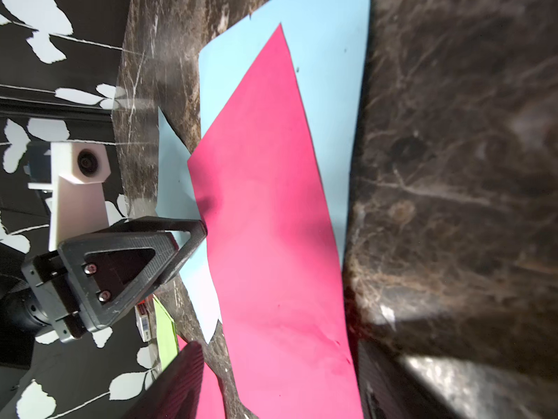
- Which is closer: the spot at pixel [195, 156], the spot at pixel [279, 288]?
- The spot at pixel [279, 288].
- i need the depth for the spot at pixel [544, 76]
Report lengths in millimeters. No need to be exact.
- About 52 mm.
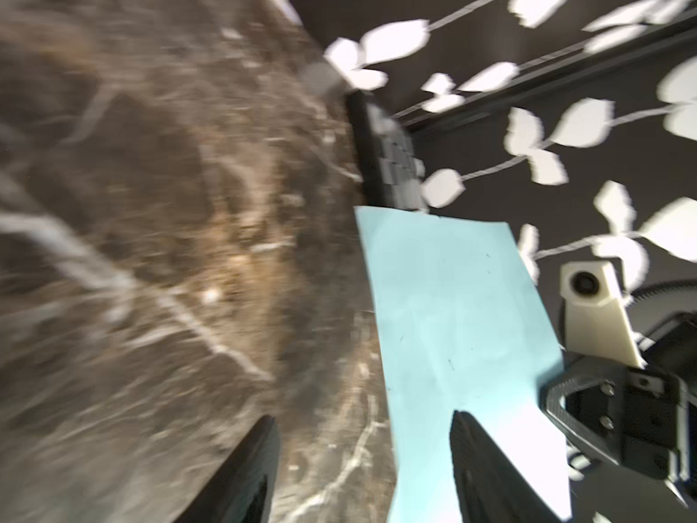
- Which is closer: the spot at pixel [581, 343], the spot at pixel [263, 249]?
- The spot at pixel [263, 249].
- i need the depth for the spot at pixel [281, 201]
Report lengths in millimeters. No need to be exact.
- About 222 mm.
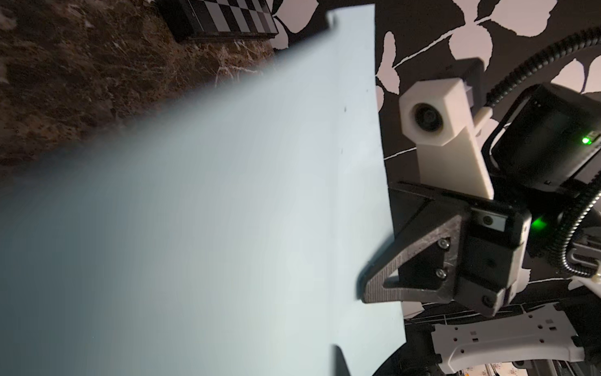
- Which is closer: the spot at pixel [97, 134], the spot at pixel [547, 28]?
- The spot at pixel [97, 134].
- i need the depth for the spot at pixel [586, 209]
Report lengths in millimeters. No need to be exact.
- About 183 mm.
